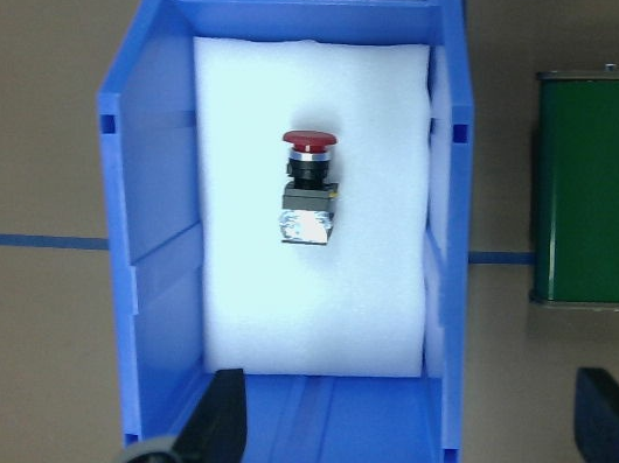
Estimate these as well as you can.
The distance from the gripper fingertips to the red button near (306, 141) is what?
22.8 centimetres, roughly.
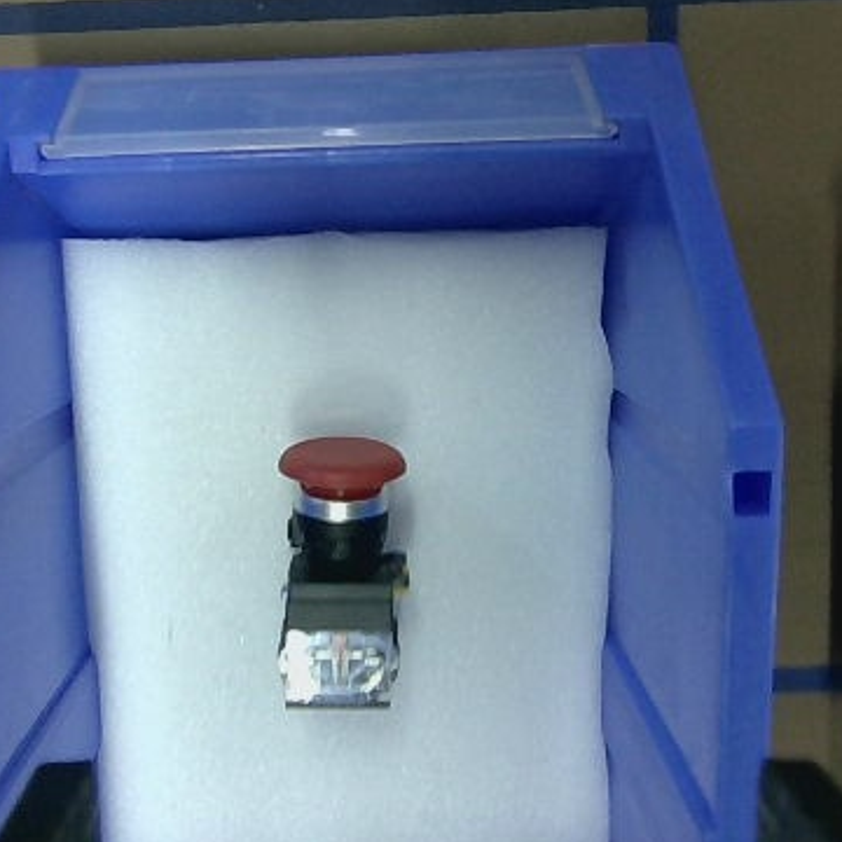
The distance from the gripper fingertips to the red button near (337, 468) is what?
16.0 centimetres, roughly.
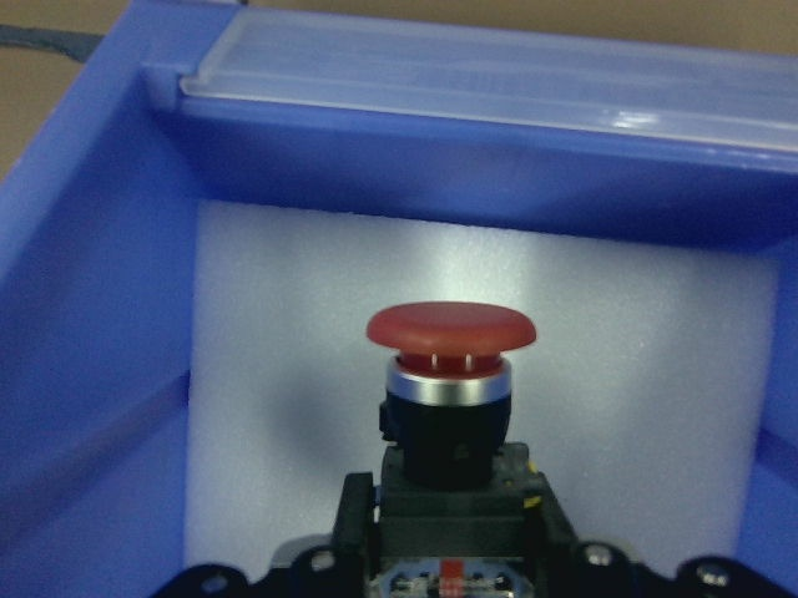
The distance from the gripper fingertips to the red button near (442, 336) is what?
5.7 centimetres, roughly.
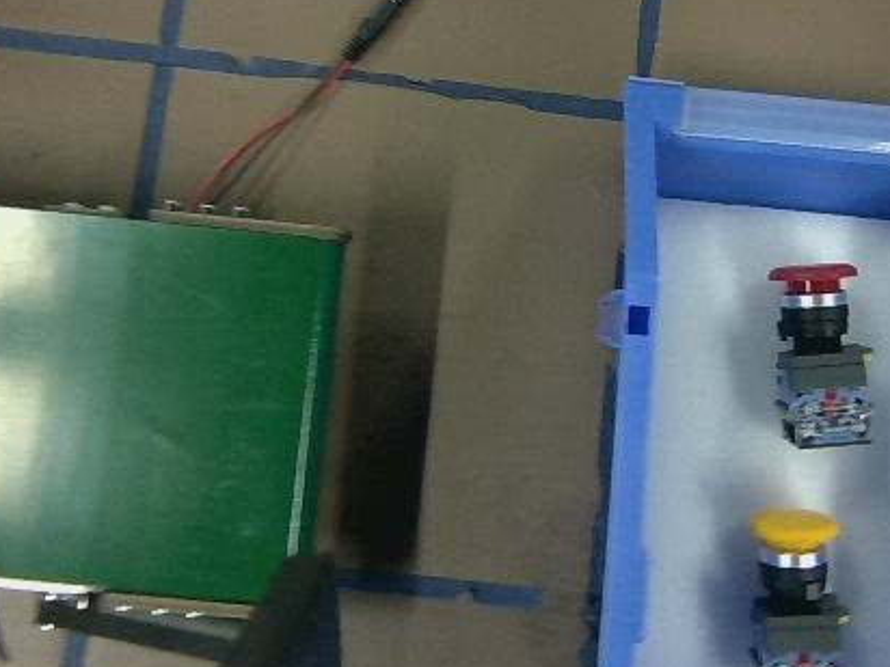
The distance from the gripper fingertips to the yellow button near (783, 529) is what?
28.8 centimetres, roughly.
